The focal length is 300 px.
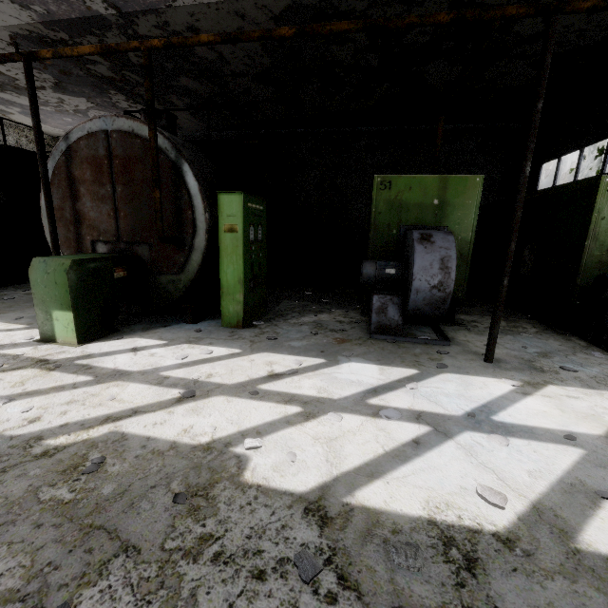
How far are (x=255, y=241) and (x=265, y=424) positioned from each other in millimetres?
3877

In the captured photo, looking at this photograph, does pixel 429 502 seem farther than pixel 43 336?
No

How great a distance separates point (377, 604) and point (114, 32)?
40.8 feet

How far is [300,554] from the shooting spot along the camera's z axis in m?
1.76

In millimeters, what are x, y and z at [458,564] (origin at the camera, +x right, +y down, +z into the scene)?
(892, 1507, 1757)

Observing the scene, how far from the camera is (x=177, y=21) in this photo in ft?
25.3

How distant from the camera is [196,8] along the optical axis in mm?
7223

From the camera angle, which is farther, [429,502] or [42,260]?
[42,260]

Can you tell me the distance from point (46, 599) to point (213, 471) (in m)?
1.04

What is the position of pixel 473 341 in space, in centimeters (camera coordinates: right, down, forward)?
(308, 68, 553)

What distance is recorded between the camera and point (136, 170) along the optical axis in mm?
5441

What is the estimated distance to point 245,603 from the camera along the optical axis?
1.54 metres

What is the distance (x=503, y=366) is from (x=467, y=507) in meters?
3.02

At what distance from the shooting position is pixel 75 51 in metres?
4.80

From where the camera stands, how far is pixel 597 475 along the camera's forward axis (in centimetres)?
246

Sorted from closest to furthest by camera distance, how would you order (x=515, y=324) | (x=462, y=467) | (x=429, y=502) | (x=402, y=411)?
1. (x=429, y=502)
2. (x=462, y=467)
3. (x=402, y=411)
4. (x=515, y=324)

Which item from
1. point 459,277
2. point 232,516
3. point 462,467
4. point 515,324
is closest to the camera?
point 232,516

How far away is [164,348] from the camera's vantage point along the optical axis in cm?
473

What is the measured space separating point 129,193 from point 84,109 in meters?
12.8

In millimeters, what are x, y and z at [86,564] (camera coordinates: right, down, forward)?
(-1206, 1449, 1689)

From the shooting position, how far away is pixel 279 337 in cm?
537

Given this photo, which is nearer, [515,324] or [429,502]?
[429,502]

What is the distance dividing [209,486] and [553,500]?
2.51 metres
